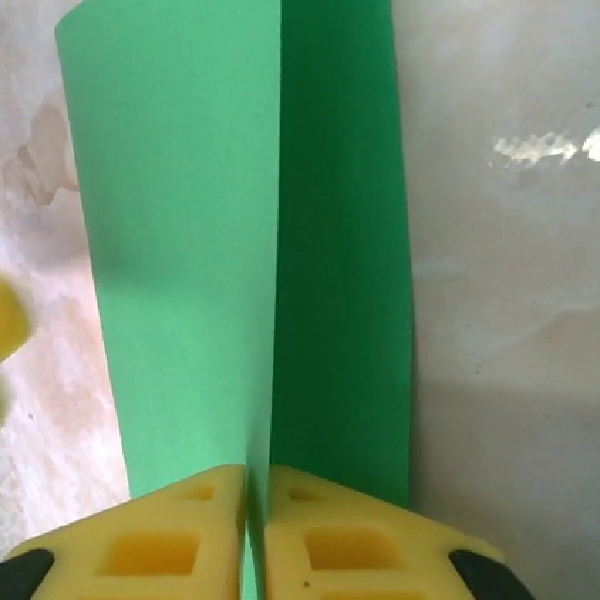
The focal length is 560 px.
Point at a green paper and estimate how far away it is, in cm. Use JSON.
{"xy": [343, 314], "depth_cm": 8.5}
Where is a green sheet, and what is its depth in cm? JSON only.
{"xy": [182, 59], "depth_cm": 10.1}
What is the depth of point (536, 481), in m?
0.072
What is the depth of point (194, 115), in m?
0.101
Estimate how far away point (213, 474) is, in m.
0.084
